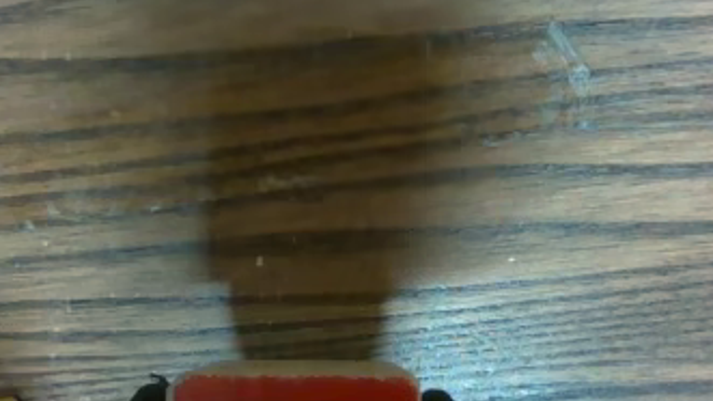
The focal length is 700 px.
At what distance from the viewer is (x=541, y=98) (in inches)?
4.28

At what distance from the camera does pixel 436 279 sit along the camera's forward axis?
118 mm

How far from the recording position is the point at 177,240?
11.6 cm

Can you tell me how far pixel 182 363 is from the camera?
0.12 meters

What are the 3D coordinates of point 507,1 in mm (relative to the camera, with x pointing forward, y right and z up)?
(104, 22, 30)

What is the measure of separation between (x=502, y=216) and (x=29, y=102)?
7.9cm

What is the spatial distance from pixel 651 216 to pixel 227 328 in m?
0.07

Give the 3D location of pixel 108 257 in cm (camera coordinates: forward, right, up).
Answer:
(11.7, -4.2, -1.0)

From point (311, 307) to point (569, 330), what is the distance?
4.4cm

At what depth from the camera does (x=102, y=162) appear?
0.11 metres

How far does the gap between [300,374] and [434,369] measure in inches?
1.75

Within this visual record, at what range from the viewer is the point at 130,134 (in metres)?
0.11

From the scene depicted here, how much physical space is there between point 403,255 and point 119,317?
0.166ft

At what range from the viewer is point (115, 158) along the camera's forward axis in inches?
4.40

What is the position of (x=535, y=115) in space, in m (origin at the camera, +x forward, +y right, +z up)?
(0.110, 0.028, 0.013)

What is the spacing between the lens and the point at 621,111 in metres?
0.11

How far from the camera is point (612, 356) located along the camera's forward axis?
12.3cm

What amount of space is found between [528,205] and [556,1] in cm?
3.2
